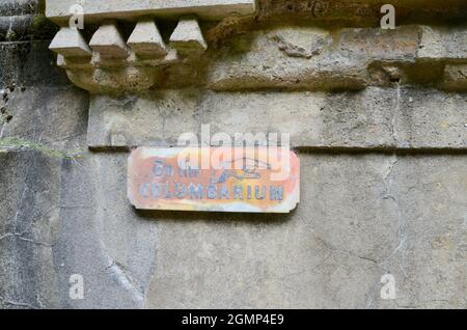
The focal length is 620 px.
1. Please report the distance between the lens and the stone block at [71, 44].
Roughly 167 centimetres.
